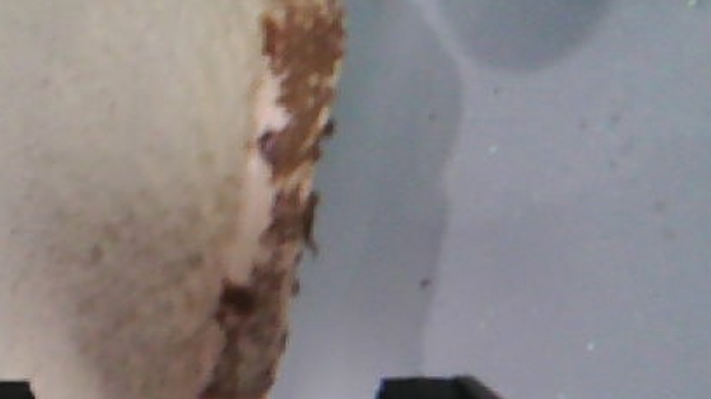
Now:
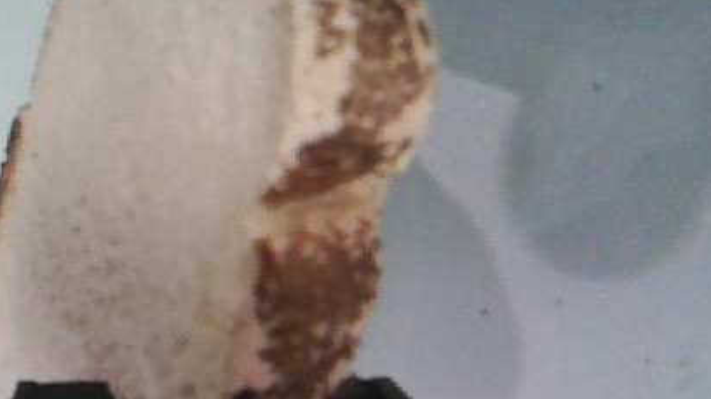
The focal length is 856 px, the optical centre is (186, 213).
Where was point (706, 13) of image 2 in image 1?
out of view
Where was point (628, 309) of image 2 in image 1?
[559, 82]
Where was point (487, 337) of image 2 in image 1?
[439, 139]
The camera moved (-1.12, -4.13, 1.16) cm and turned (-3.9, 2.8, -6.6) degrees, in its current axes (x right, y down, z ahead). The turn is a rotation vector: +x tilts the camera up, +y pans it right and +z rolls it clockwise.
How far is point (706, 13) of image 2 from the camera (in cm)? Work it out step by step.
Same point in image 1: out of view, so can't triangulate
Depth by eye ≈ 13.4 cm
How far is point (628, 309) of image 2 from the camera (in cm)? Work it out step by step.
Same point in image 1: (559, 82)
Lens distortion: small
With the camera's turn undone = (559, 82) rotated by (3.9, -2.8, 6.6) degrees = (530, 66)
Parallax in y = 66 − 309 = -243 px
Pixels from centre = 66 − 213 = -147 px
Depth = (focal length × move down − pixels from centre × move ahead) ÷ parallax = (856 × (-4.13) − (-147) × 1.16) ÷ (-243) = (-3535.28 − (-170.52)) ÷ (-243) = -3364.76 ÷ (-243) = 13.8 cm
